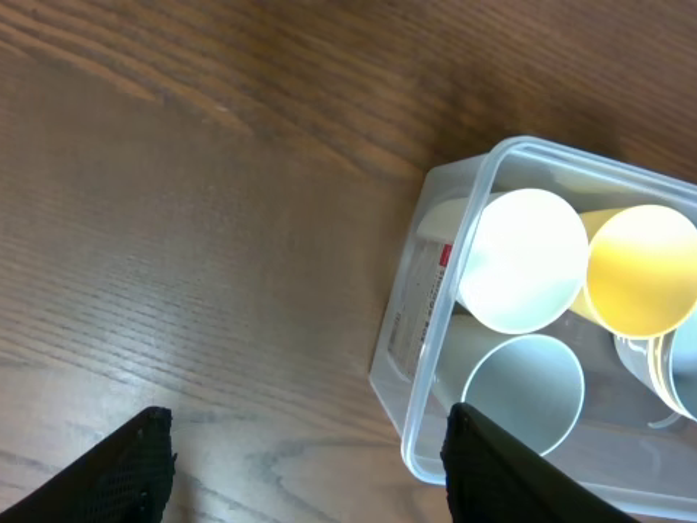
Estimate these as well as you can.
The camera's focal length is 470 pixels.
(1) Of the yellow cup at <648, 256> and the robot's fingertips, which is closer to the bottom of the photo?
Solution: the robot's fingertips
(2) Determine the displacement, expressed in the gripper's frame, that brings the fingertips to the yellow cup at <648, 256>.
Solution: right by 20.5 cm, down by 4.5 cm, forward by 17.7 cm
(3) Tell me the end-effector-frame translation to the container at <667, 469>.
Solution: right by 28.3 cm, down by 22.8 cm, forward by 18.2 cm
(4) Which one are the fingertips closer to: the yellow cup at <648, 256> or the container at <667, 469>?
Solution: the yellow cup
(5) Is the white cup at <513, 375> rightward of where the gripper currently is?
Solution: yes
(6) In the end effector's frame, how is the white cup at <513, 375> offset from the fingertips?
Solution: right by 13.4 cm, down by 11.9 cm, forward by 16.1 cm
